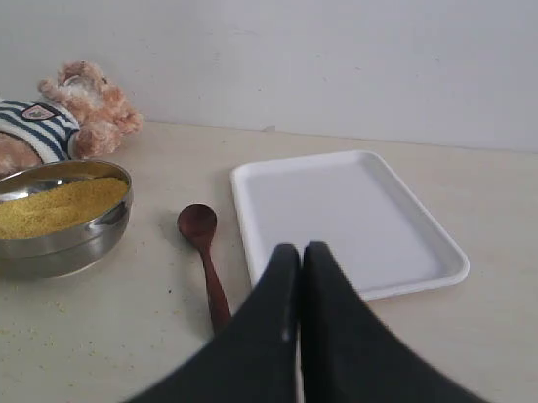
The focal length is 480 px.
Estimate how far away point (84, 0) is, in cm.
70.6
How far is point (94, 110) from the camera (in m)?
0.601
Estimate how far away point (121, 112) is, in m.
0.630
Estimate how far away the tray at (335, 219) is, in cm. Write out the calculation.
True span ≈ 20.1 cm
Edges: (242, 239), (431, 216)
Apparent span = √((431 - 242)² + (239 - 216)²) = 190 px
Depth = focal length × true span / apparent span = 480 × 20.1 / 190 = 50.8 cm
